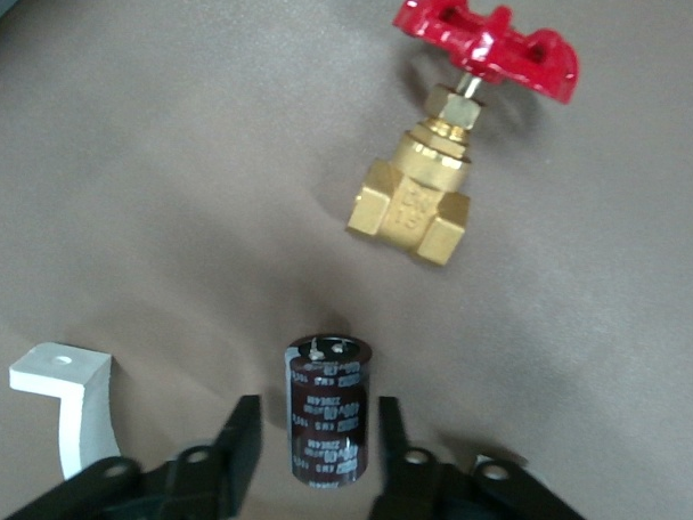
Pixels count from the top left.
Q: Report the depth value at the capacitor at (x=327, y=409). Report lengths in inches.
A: about 5.4 inches
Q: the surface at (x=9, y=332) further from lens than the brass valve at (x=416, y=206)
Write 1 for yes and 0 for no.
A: 1
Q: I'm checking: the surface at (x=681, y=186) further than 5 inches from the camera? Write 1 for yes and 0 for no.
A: 1
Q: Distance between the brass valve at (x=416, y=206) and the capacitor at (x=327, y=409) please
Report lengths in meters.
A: about 0.069 meters
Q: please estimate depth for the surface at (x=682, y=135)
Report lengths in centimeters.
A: about 14.9 centimeters
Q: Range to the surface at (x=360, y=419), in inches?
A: about 5.7 inches
